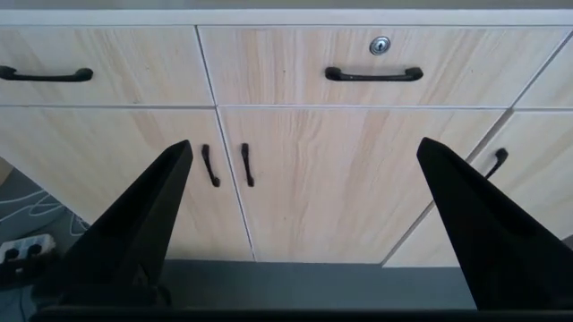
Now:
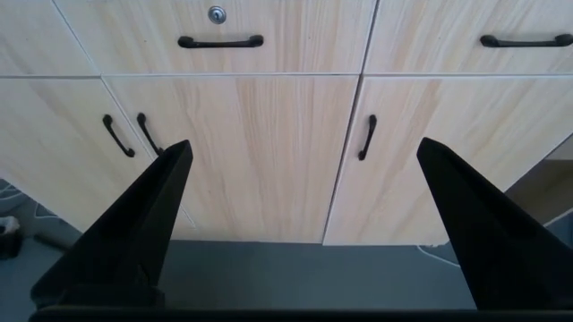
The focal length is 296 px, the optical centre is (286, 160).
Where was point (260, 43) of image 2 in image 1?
[419, 77]
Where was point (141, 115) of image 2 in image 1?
[244, 146]
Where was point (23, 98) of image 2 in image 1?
[118, 127]
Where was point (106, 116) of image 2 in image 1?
[205, 146]
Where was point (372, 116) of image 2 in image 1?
[502, 150]
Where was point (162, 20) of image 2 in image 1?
[314, 50]
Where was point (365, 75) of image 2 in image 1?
[515, 109]
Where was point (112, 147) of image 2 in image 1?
[200, 176]
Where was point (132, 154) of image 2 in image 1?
[217, 183]
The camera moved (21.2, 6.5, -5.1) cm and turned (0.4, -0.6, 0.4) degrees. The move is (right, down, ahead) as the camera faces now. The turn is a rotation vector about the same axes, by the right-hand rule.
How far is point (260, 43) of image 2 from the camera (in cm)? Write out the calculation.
In image 1: (419, 77)
Lens distortion: small
Corrected for the turn = (419, 77) rotated by (-0.4, 0.6, -0.4) degrees = (422, 78)
Disparity in x = 422 − 260 = 162 px
Pixels from centre = 422 − 286 = 136 px
Depth = (focal length × move right − pixels from centre × move ahead) ÷ disparity = (296 × 21.2 − 136 × (-5.1)) ÷ 162 = (6275.2 − (-693.6)) ÷ 162 = 6968.8 ÷ 162 = 43.0 cm
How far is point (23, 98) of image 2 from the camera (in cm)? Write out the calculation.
In image 1: (118, 127)
Lens distortion: small
Corrected for the turn = (118, 127) rotated by (-0.4, 0.6, -0.4) degrees = (122, 130)
Disparity in x = 122 − 23 = 99 px
Pixels from centre = 122 − 286 = -164 px
Depth = (focal length × move right − pixels from centre × move ahead) ÷ disparity = (296 × 21.2 − (-164) × (-5.1)) ÷ 99 = (6275.2 − 836.4) ÷ 99 = 5438.8 ÷ 99 = 54.9 cm
